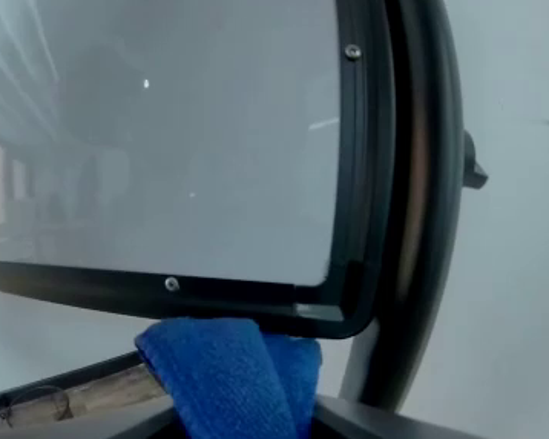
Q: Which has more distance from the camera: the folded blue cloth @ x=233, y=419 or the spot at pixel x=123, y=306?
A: spot at pixel x=123, y=306
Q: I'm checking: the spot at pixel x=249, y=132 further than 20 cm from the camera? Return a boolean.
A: false
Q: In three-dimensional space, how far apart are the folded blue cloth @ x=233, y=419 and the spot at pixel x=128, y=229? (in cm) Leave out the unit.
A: 9.2
